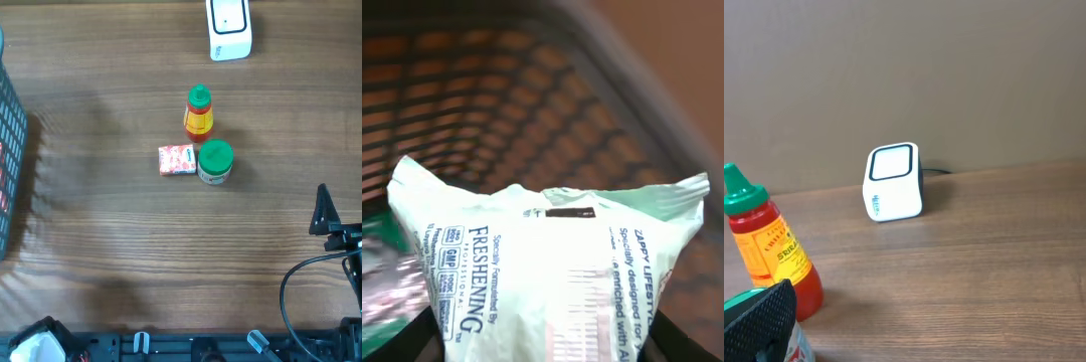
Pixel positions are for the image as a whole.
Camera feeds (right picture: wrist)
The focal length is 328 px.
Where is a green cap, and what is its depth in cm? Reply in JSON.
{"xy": [743, 198], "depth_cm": 30.0}
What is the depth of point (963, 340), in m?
0.299
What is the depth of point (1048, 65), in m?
0.542
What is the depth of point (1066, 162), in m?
0.603
